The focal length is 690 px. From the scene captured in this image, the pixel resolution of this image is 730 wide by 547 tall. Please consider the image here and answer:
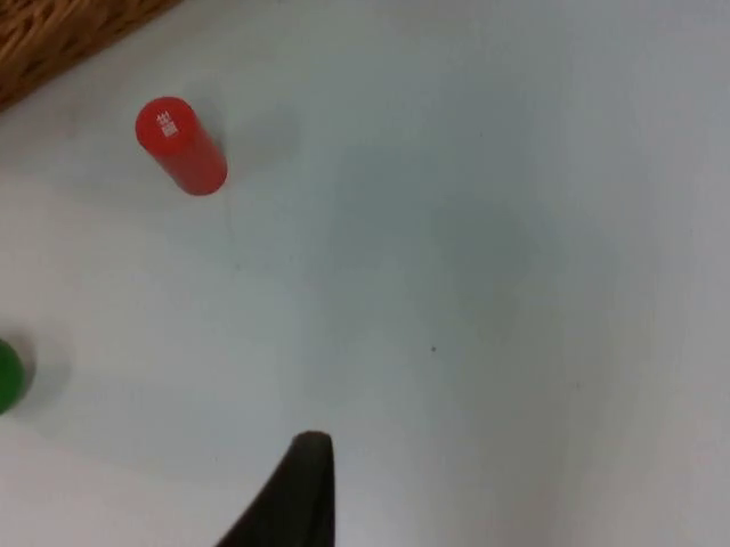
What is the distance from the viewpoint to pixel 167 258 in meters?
0.375

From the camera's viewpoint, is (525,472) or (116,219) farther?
(116,219)

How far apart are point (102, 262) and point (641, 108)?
0.305 meters

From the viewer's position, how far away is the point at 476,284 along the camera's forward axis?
1.199 ft

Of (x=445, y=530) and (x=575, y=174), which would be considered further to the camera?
(x=575, y=174)

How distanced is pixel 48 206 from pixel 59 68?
8.0cm

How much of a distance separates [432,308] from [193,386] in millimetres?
130

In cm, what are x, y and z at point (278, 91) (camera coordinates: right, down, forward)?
(-4.8, -11.4, 39.5)

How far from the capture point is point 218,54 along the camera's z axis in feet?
1.319

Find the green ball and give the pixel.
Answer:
(8,374)

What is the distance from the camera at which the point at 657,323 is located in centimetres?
35.7

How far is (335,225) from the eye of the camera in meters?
0.376

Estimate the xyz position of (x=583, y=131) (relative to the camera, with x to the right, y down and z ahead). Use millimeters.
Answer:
(120, -89, 382)

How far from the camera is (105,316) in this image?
369mm

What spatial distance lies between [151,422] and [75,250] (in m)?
0.103

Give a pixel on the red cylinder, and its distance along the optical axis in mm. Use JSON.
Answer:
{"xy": [179, 145], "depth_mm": 327}

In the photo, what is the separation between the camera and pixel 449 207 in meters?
0.376

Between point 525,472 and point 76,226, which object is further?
point 76,226

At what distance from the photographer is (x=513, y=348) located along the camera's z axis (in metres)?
0.357
